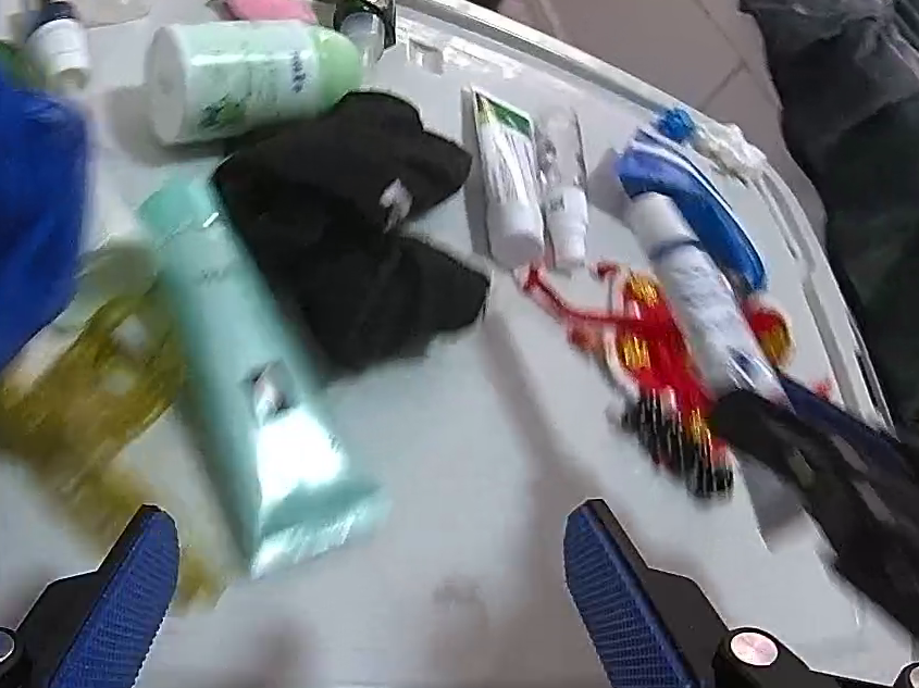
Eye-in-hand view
true width of the teal plastic aloe gel tube: 3.5cm
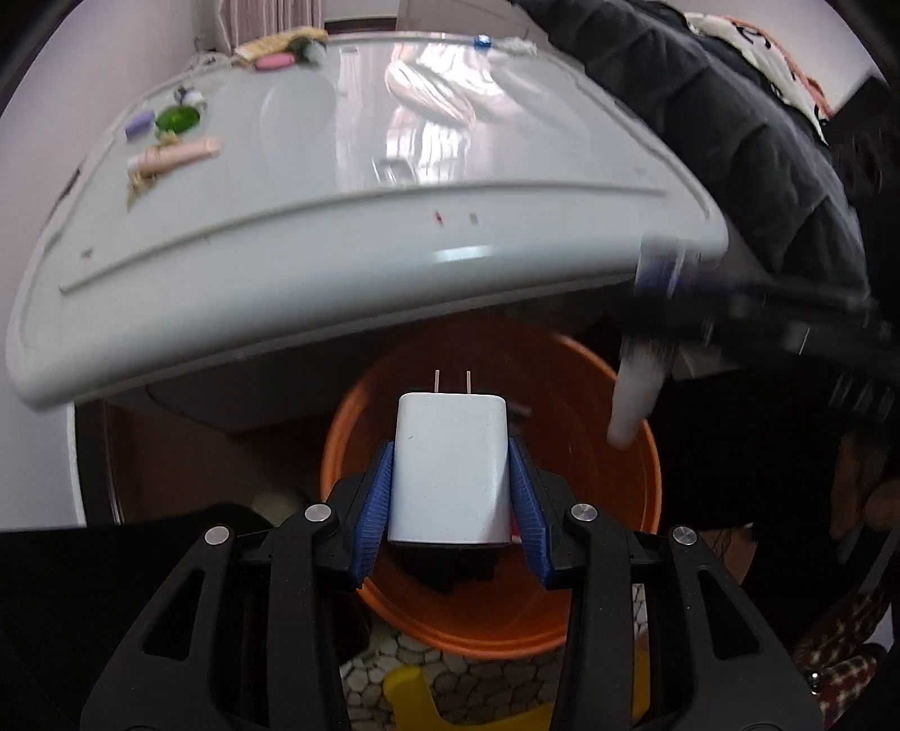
true width of the white charger plug: 3.6cm
